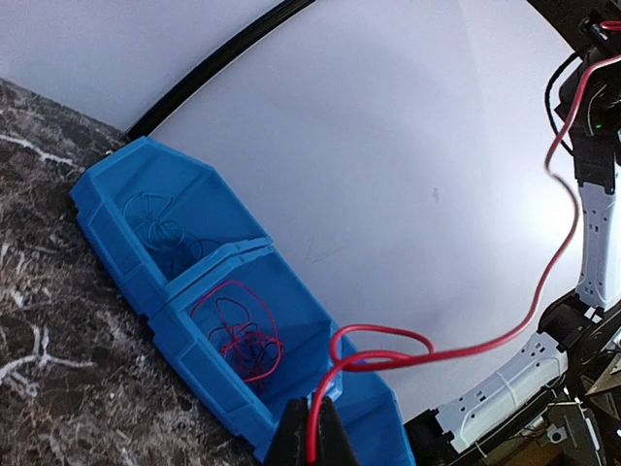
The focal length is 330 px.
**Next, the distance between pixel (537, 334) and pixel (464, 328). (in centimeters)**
21.6

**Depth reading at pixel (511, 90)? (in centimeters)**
56.6

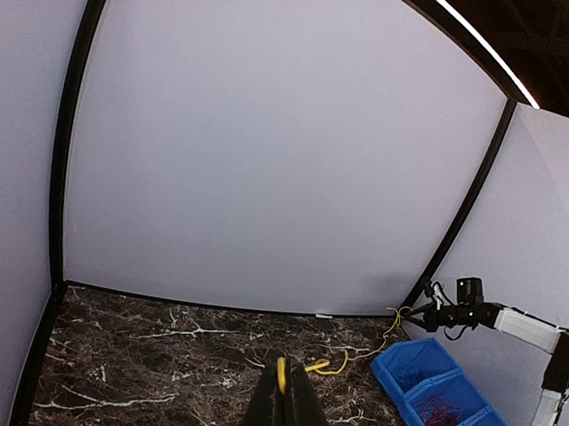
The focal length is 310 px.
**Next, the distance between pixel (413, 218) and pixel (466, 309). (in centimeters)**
35.2

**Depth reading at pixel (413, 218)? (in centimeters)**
91.9

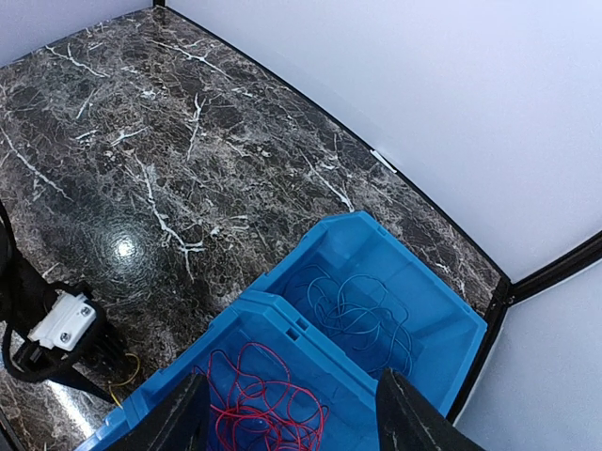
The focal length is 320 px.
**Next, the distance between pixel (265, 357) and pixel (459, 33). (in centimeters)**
51.5

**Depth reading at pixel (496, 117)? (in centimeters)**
40.8

